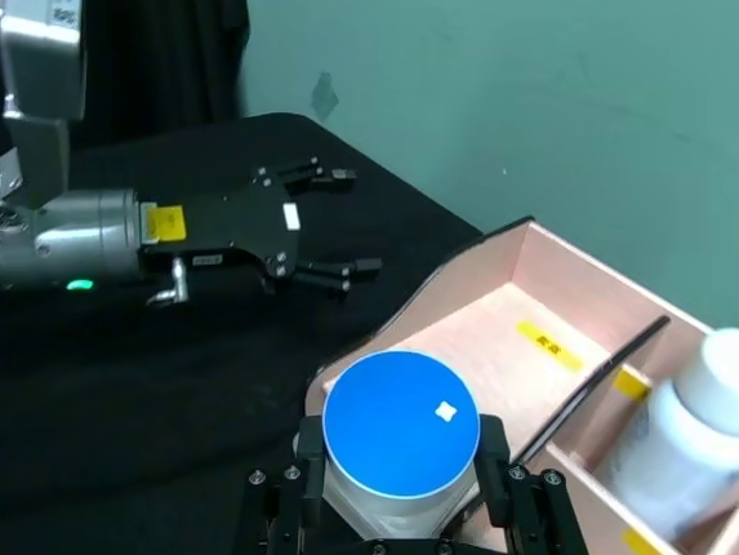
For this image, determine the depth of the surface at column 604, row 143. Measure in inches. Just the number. 17.4
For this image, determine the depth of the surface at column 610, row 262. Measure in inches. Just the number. 18.9
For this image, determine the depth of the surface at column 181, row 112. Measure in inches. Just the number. 35.2
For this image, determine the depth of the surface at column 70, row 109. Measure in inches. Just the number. 7.9
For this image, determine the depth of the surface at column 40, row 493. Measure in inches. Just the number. 12.6
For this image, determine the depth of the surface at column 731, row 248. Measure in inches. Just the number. 15.4
